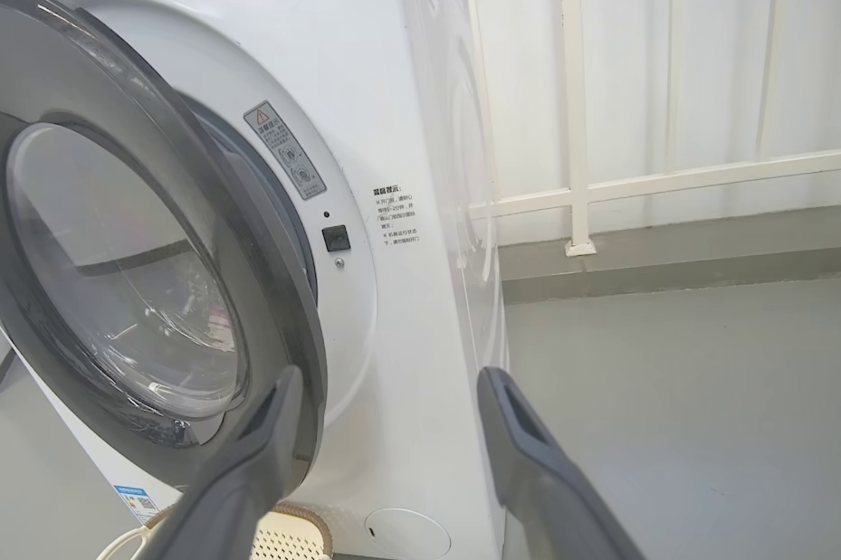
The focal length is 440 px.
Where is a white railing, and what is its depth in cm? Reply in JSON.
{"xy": [784, 166], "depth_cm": 84.9}
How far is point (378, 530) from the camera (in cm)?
50.5
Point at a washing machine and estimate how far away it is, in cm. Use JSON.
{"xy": [188, 151], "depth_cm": 22.7}
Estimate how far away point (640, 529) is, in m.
0.512
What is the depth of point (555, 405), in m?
0.734
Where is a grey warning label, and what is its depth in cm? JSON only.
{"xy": [264, 121], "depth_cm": 33.2}
